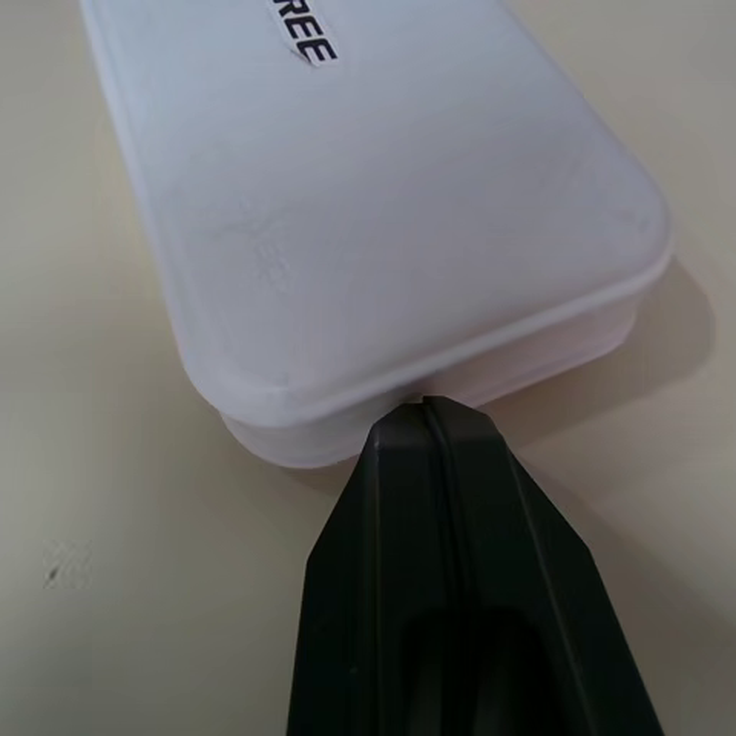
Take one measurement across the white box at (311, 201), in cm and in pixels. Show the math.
Actual span: about 7.8 cm
Endpoints: (152, 248), (598, 118)
Span in pixels = sqrt((598 - 152)^2 + (248 - 118)^2) = 465 px
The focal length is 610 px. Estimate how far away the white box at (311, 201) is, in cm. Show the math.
Depth = focal length * actual span / span in pixels = 610 * 7.8 / 465 = 10.2 cm
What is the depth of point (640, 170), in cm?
10.0
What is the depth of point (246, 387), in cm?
8.1
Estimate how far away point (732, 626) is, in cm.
9.3
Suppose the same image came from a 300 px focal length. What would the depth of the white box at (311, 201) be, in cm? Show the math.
Depth = focal length * actual span / span in pixels = 300 * 7.8 / 465 = 5.0 cm
